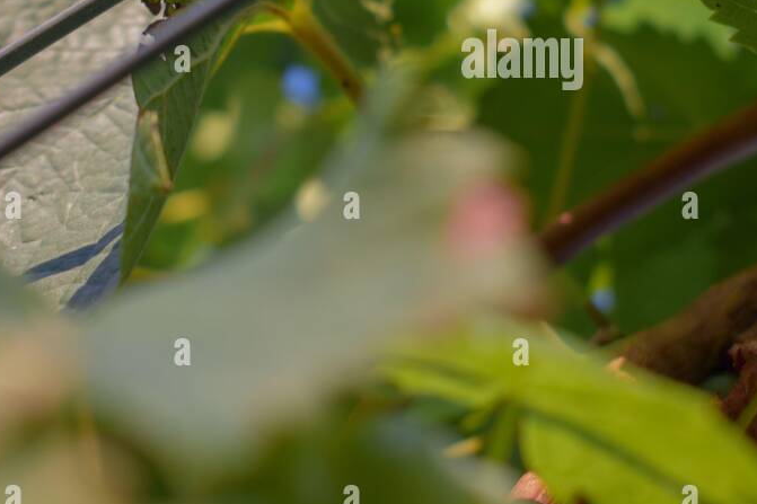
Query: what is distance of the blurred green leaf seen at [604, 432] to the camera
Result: 30 centimeters
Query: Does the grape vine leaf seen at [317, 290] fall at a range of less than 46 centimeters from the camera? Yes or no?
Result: yes
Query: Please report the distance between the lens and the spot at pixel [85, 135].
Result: 48 centimeters
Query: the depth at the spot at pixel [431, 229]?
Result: 28 centimeters
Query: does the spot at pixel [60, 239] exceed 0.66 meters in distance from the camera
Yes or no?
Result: no
